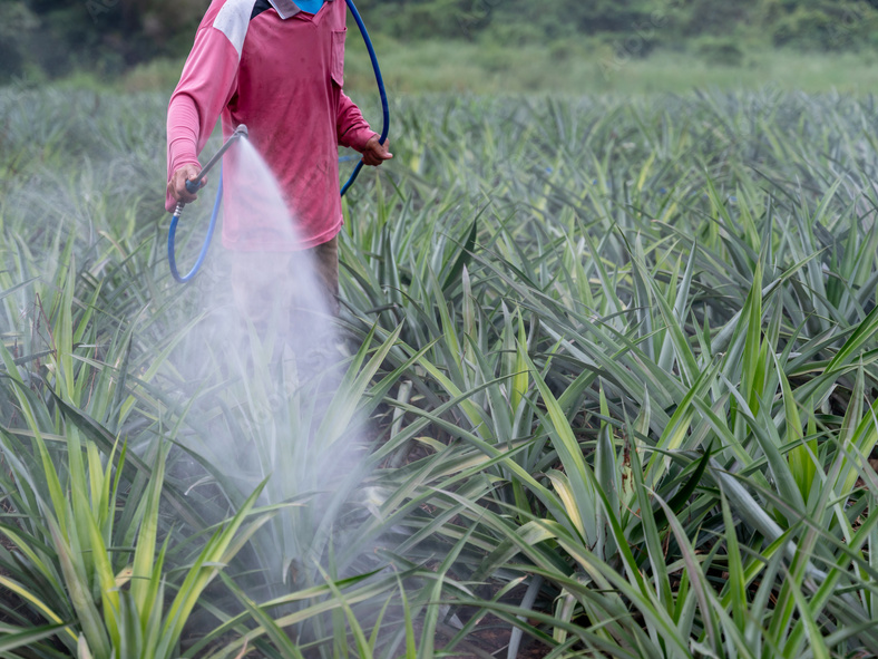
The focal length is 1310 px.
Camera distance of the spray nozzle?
3.72m

